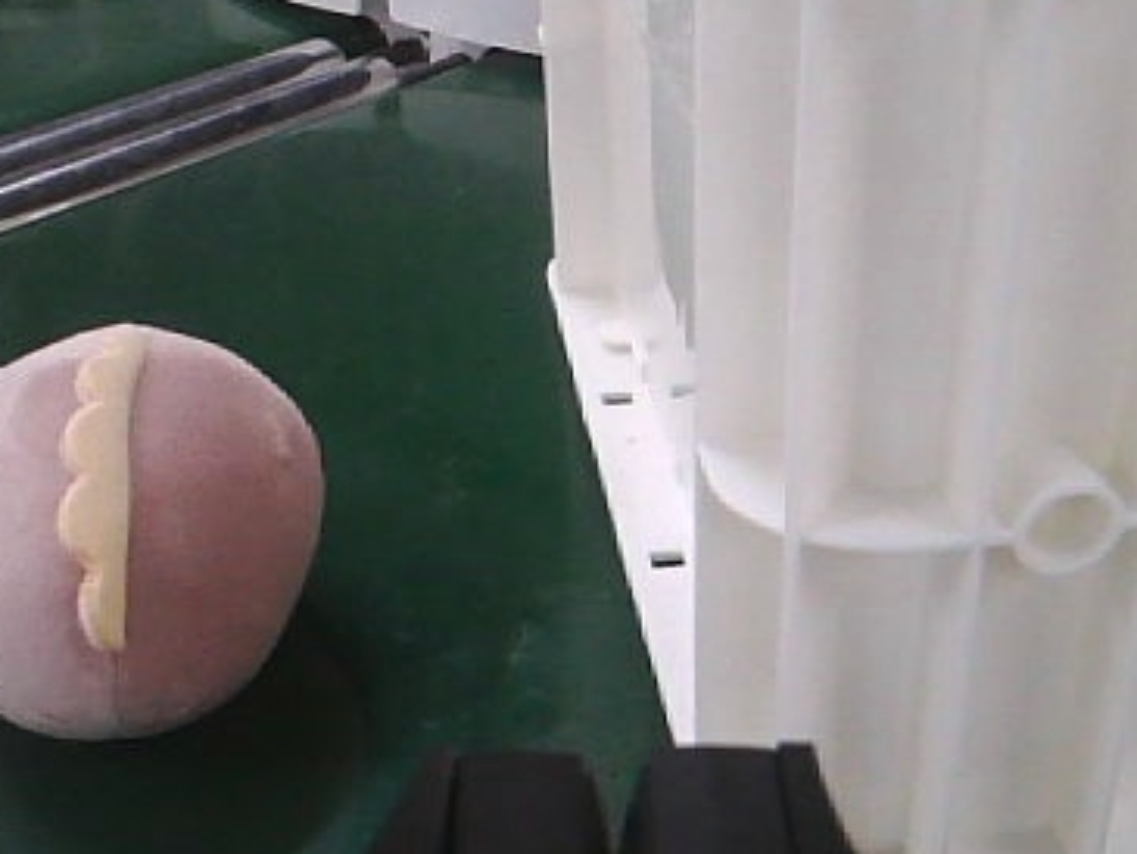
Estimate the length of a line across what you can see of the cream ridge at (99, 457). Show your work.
Actual span ≈ 5.5 cm
Endpoints: (86, 638), (108, 340)
Span in the image = √((108 - 86)² + (638 - 340)²) = 299 px
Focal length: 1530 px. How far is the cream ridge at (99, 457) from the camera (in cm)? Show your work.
Depth = focal length · actual span / span in the image = 1530 · 5.5 / 299 = 28.1 cm
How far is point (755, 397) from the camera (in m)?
0.208
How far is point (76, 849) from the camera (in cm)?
29.6
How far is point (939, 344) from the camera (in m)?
0.198
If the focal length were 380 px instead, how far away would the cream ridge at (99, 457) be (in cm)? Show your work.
Depth = focal length · actual span / span in the image = 380 · 5.5 / 299 = 7.0 cm
